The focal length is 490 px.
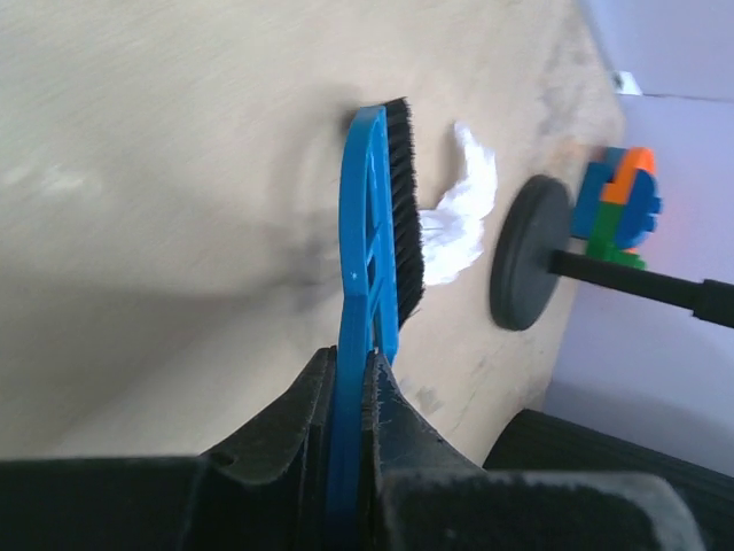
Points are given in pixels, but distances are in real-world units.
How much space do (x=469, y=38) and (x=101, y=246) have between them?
0.17 m

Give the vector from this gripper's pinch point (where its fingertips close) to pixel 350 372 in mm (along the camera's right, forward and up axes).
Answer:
(1, -25, 1)

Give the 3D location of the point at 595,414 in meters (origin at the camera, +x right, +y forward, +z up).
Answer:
(0.237, 0.502, -0.144)

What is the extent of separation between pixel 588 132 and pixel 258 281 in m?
0.33

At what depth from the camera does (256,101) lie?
13.4 cm

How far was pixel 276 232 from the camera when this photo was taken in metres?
0.15

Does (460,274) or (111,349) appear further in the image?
(460,274)

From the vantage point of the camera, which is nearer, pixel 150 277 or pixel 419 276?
pixel 150 277

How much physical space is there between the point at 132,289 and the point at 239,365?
0.148ft

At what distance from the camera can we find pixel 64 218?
104 millimetres

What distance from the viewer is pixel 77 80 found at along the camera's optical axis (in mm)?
100

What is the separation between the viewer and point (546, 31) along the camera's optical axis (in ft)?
0.88

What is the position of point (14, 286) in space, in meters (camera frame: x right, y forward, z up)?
(-0.071, 0.100, -0.002)

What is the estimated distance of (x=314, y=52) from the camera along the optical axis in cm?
14.5

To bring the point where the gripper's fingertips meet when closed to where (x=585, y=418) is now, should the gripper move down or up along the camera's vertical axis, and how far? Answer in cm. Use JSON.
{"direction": "down", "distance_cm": 12.4}

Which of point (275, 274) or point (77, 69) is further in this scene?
point (275, 274)

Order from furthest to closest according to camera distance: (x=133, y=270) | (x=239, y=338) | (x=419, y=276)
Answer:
(x=419, y=276) → (x=239, y=338) → (x=133, y=270)

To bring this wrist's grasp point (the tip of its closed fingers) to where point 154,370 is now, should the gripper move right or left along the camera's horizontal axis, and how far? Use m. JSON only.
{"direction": "left", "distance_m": 0.051}

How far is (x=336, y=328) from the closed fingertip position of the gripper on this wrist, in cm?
4.1

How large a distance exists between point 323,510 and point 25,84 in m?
0.10

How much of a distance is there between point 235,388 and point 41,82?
0.10m

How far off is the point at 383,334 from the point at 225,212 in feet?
0.23

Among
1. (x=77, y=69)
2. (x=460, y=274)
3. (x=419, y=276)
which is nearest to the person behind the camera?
(x=77, y=69)

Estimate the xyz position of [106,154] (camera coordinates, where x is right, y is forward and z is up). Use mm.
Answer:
(-57, 107, 26)

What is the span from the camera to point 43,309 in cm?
10.5

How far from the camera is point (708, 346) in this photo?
0.45m

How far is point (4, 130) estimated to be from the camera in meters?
0.09
